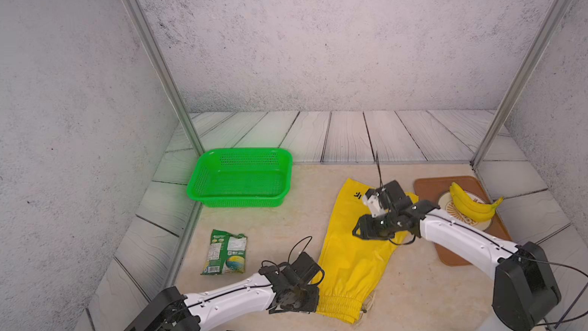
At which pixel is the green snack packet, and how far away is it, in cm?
(227, 252), 93.6 cm
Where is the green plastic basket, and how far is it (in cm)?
(219, 177), 118.0 cm
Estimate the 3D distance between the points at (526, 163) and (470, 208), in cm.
23.3
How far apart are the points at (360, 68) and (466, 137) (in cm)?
54.8
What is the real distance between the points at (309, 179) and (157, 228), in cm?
57.0
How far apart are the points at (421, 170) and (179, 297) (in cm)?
102.5
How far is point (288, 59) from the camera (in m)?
0.932
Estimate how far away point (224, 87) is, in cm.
100.2
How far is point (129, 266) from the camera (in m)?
0.780
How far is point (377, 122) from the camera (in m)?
1.117
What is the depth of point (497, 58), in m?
0.925
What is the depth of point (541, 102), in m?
0.898
